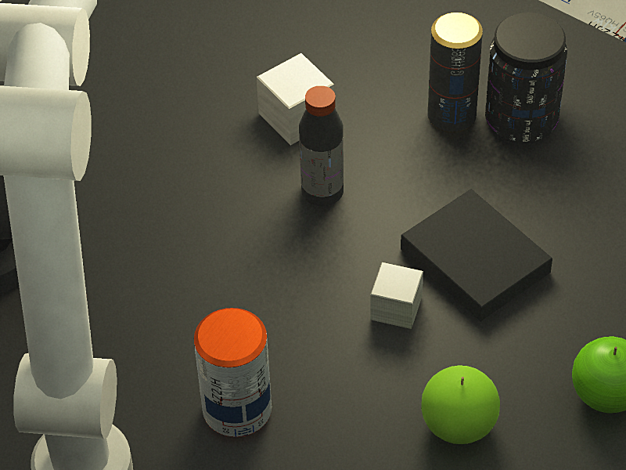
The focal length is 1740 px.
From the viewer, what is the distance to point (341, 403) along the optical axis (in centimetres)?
166.9

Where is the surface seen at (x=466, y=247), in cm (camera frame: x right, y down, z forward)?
(15.5, 1.2, 175.7)

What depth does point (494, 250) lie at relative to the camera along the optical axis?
175.3 cm

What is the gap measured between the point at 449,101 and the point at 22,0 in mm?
537

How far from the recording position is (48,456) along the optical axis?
159.7cm

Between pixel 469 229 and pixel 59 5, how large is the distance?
484mm

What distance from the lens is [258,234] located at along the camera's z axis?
180.5 cm

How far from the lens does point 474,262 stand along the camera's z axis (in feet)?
5.72

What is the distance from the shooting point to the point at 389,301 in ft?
5.57

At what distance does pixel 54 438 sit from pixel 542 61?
636mm

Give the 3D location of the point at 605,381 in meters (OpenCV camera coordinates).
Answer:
(0.270, 0.135, 1.610)

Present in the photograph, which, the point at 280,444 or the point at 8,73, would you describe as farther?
the point at 280,444

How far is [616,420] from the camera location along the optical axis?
165.1cm

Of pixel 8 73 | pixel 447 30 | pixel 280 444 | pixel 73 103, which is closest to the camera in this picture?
pixel 73 103

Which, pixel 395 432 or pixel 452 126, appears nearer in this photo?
pixel 395 432

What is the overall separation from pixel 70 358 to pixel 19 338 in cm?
28.0

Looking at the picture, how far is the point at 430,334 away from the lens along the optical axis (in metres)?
1.72
